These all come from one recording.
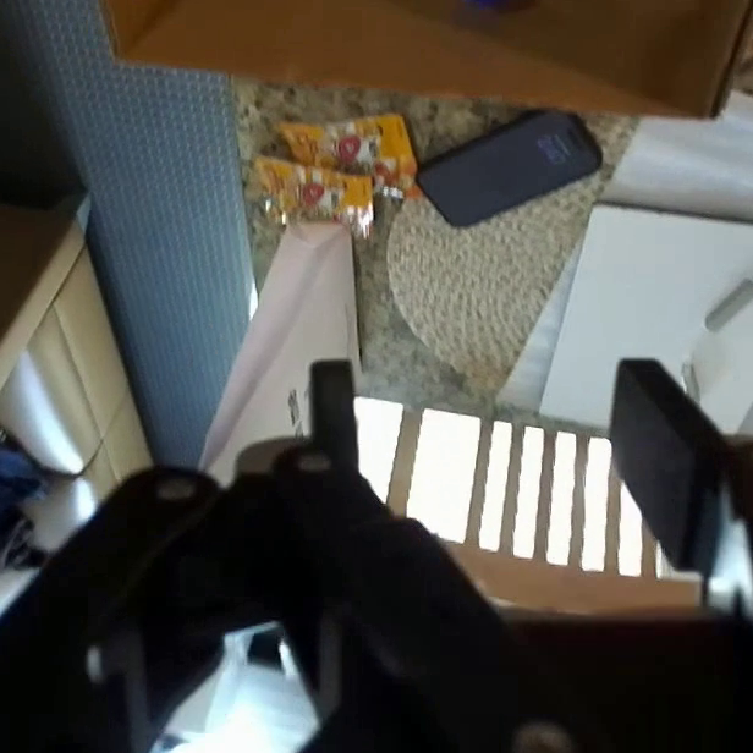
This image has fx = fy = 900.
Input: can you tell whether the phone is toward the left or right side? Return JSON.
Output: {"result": "right"}
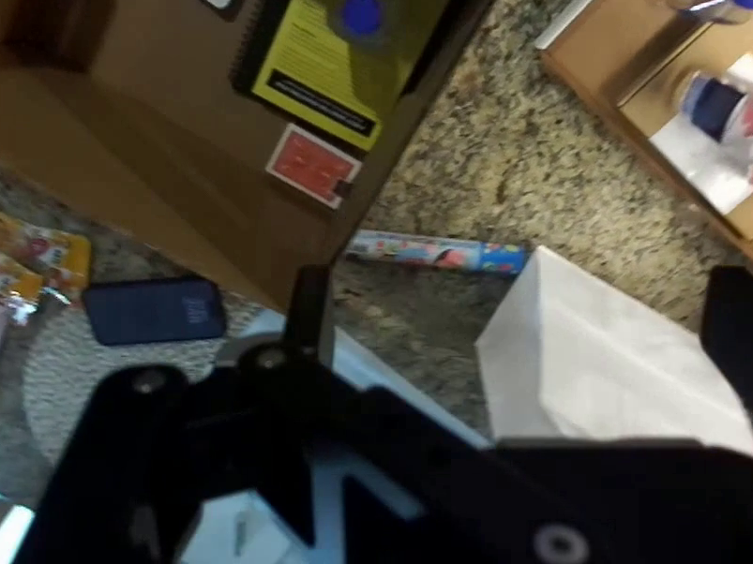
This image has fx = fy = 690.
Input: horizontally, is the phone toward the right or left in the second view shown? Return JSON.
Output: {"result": "left"}
